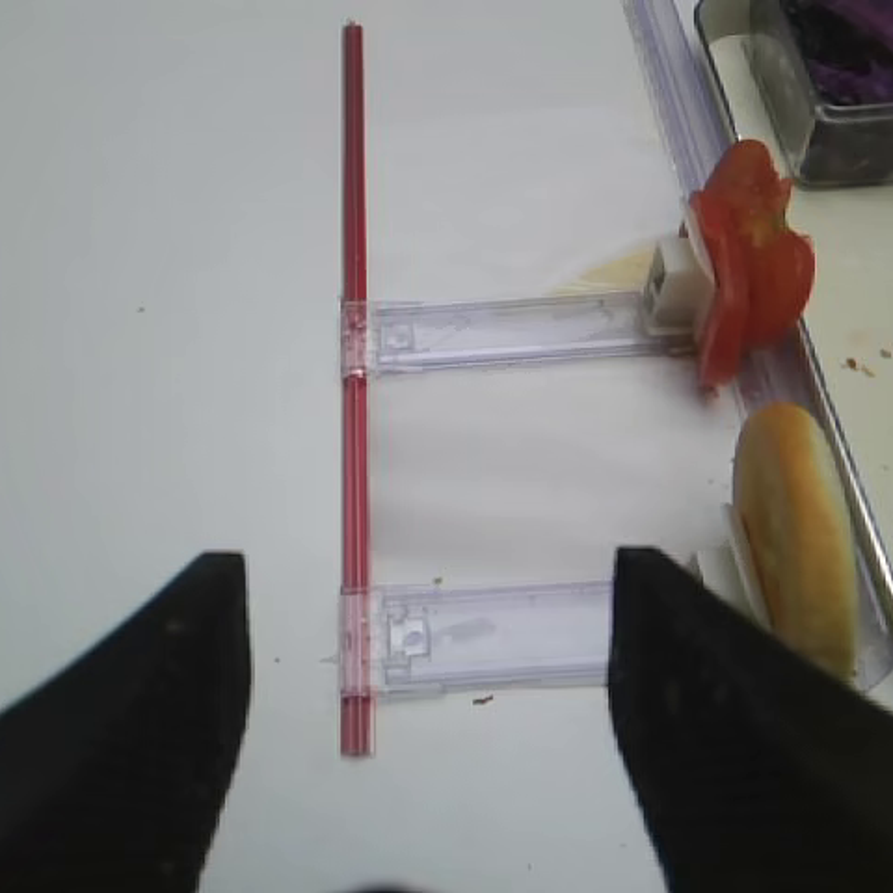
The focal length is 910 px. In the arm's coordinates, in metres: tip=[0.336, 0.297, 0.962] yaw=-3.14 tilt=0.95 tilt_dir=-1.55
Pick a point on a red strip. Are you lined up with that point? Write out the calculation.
Red strip: pixel (356, 371)
Where the gripper would land if lowered straight down: (443, 839)
Offset right in the picture ≈ -0.035 m
Offset up in the picture ≈ 0.184 m
Picture right, in the arm's axes = (cos(yaw), sin(yaw)) = (cos(-3.14), sin(-3.14)) = (-1.000, -0.002)
Picture up, in the arm's axes = (-sin(yaw), cos(yaw)) = (0.002, -1.000)
Move = offset right · picture right + offset up · picture up = -0.035 · (-1.000, -0.002) + 0.184 · (0.002, -1.000) = (0.035, -0.184) m
New position = tip + move = (0.336, 0.297) + (0.035, -0.184) = (0.371, 0.113) m
Length of the move = √(0.035² + (-0.184)²) = 0.187 m
Lined up (within 0.02 m)? 0.187 ≥ 0.02, so no
